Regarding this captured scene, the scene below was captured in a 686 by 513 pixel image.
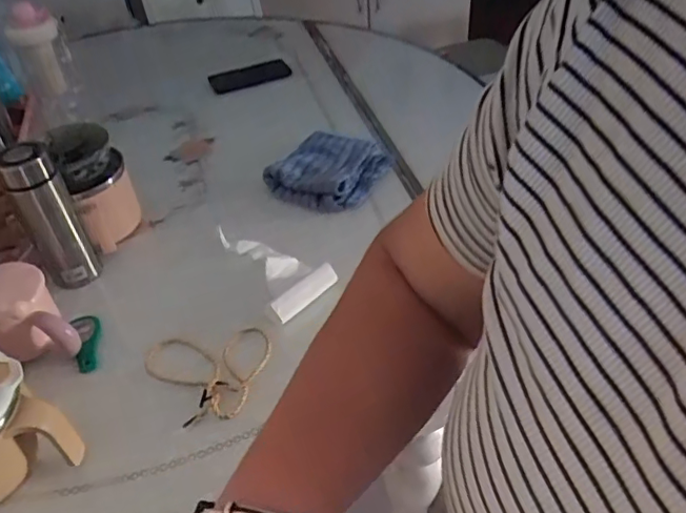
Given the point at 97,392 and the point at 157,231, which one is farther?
the point at 157,231

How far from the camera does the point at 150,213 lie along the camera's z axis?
3.468 feet

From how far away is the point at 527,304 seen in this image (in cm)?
23.1

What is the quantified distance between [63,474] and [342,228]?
51.2 cm

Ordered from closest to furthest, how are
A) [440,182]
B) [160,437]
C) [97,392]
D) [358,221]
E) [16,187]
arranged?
[440,182]
[160,437]
[97,392]
[16,187]
[358,221]

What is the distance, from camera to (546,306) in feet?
0.740

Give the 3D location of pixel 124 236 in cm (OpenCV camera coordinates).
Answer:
(-35.9, -3.4, 98.1)

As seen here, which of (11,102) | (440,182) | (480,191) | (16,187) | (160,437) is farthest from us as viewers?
(11,102)

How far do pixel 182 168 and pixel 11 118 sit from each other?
122.3 cm

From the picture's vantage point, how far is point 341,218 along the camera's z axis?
0.967 m

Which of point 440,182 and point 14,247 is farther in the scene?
point 14,247

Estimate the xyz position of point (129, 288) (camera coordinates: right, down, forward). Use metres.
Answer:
(-0.331, 0.050, 0.926)

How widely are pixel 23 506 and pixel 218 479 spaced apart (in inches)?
7.63

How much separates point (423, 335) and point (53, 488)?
1.532 feet

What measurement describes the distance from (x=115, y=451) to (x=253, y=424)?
0.490ft

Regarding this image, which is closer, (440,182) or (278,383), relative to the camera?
(440,182)

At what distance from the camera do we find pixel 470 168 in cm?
30.5

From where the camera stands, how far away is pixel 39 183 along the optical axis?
2.717 ft

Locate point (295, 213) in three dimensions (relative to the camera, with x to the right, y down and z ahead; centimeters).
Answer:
(-8.1, -7.2, 100.3)

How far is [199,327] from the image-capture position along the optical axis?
32.50 inches

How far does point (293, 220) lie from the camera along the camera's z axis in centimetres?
98.6

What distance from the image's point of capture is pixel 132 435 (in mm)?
647

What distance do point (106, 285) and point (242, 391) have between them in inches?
14.49
